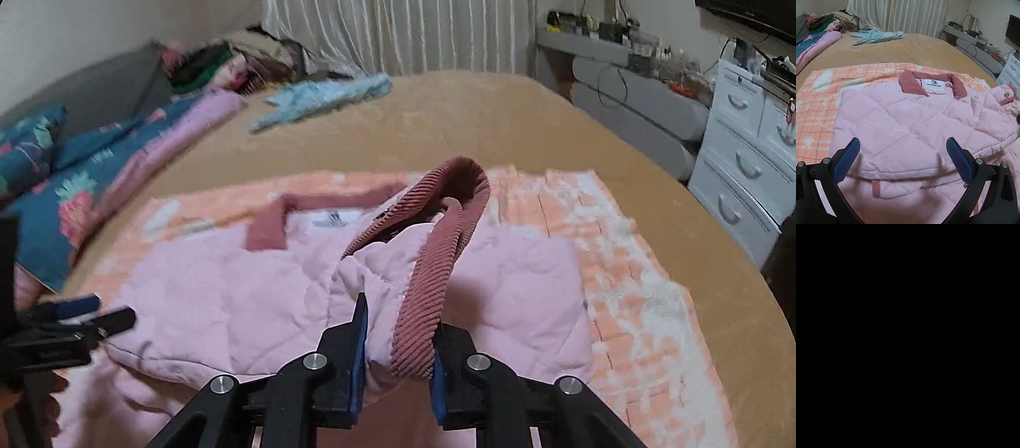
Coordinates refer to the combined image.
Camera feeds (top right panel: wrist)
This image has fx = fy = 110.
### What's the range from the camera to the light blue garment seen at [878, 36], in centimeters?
The light blue garment seen at [878, 36] sits about 70.1 cm away.

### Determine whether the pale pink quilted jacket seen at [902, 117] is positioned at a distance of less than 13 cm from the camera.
No.

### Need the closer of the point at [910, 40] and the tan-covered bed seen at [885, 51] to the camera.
That's the tan-covered bed seen at [885, 51].

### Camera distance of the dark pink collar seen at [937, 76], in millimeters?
The depth is 374 mm.

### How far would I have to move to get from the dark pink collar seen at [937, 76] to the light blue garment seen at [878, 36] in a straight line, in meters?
Approximately 0.694 m.

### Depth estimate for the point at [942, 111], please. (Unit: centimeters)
20.5 cm.

